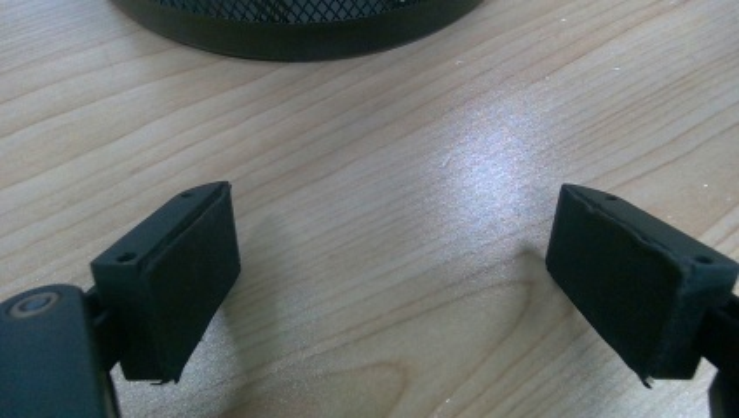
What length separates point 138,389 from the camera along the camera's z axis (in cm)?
7.8

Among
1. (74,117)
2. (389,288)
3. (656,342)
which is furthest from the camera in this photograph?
(74,117)

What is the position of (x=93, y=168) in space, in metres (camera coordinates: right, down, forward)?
(-0.077, -0.012, 0.105)

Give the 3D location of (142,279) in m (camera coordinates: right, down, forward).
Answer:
(-0.033, 0.010, 0.054)

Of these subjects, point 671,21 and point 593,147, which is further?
point 671,21

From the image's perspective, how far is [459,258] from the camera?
0.095m

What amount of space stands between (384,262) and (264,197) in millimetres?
37

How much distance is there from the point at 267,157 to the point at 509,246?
0.070 metres

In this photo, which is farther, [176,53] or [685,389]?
[176,53]

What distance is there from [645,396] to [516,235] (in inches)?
1.71

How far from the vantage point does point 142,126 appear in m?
0.111

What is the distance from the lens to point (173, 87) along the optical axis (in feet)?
0.383

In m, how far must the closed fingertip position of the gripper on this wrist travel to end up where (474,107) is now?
0.040

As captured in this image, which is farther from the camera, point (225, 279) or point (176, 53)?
point (176, 53)

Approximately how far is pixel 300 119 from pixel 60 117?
72 mm

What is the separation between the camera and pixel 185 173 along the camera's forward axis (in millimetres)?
105

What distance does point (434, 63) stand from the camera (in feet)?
0.399

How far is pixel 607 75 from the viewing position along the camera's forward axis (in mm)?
120

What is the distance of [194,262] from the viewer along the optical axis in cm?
6.6

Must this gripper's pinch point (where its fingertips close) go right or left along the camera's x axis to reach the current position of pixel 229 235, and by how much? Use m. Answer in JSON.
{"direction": "left", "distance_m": 0.039}

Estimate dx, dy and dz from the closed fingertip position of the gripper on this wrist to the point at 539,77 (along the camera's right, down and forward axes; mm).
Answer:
(44, -44, 8)

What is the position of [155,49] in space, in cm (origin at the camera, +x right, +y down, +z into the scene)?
(-7.0, -5.2, 12.3)

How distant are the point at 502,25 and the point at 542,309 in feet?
0.314

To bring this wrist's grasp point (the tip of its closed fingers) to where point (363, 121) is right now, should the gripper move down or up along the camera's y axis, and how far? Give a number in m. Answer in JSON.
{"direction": "up", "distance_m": 0.028}

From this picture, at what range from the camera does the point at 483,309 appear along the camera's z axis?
9.0 cm

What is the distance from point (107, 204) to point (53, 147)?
0.028 meters

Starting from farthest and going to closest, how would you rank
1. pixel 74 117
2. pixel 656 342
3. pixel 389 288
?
pixel 74 117
pixel 389 288
pixel 656 342
